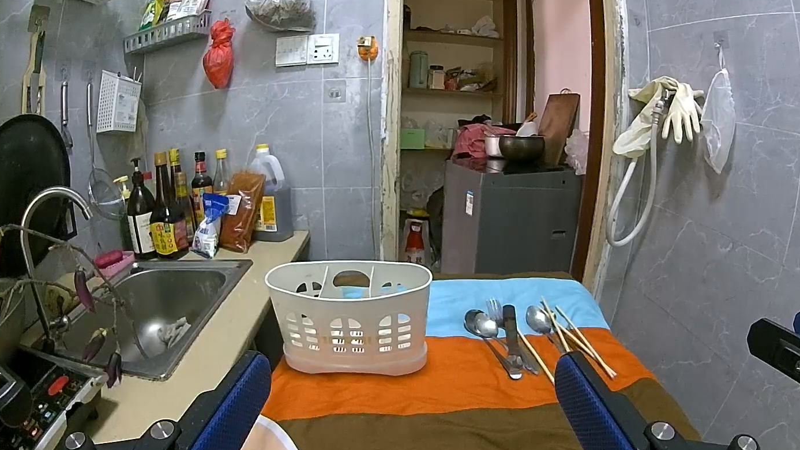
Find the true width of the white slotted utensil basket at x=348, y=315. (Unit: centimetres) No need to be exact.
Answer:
18 centimetres.
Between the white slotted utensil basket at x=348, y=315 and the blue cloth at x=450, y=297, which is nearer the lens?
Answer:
The white slotted utensil basket.
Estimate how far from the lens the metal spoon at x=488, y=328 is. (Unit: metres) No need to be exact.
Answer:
0.52 metres.
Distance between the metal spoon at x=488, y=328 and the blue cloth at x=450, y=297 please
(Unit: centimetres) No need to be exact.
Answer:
10 centimetres.
